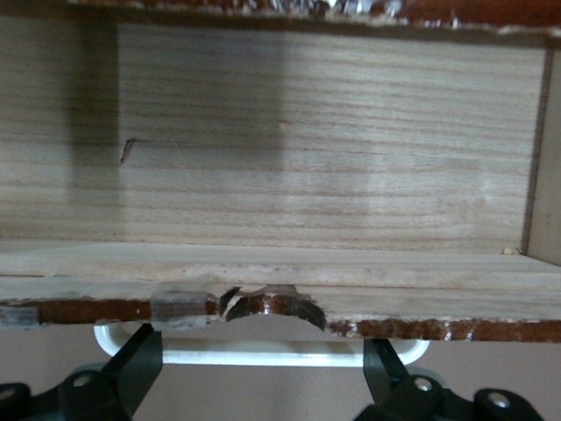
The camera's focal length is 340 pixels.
(1) In terms of distance from the camera, does pixel (486, 24) exceed pixel (132, 156)?
Solution: no
(2) whats closer to the camera pixel (431, 226) or pixel (118, 297)
Solution: pixel (118, 297)
(3) Pixel (86, 325) or pixel (15, 289), farther from camera?
Solution: pixel (86, 325)
(4) What distance separates pixel (15, 289) from pixel (431, 226)?
Solution: 20.3 centimetres
(5) Give me the direct distance from pixel (86, 325) to pixel (132, 156).
Solution: 20.8 centimetres
(6) Quick sanity check: pixel (191, 385) more than 70 centimetres out from the camera?
Solution: no
